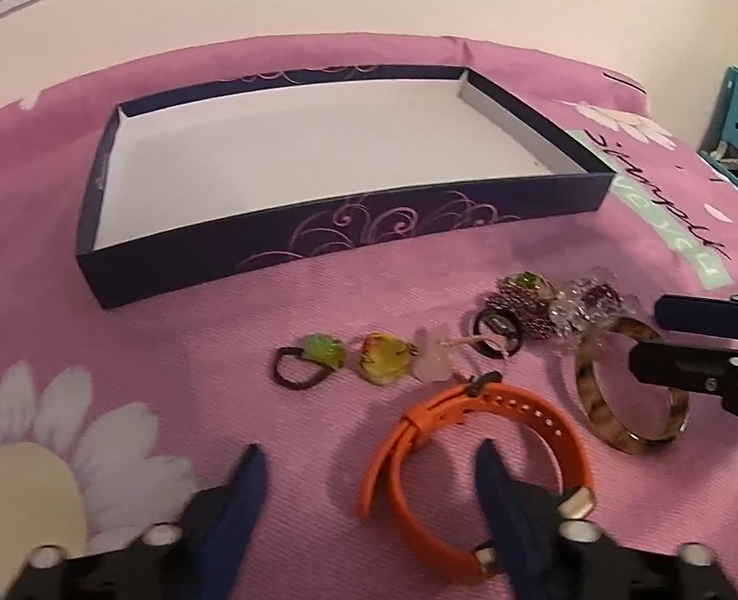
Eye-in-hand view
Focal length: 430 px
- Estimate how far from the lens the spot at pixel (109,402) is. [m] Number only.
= 0.132
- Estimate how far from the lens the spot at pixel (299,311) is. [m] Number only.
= 0.170
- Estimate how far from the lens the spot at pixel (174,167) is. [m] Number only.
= 0.237
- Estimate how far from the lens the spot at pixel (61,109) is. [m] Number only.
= 0.278
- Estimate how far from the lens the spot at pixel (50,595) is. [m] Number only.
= 0.044
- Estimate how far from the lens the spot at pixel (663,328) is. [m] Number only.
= 0.184
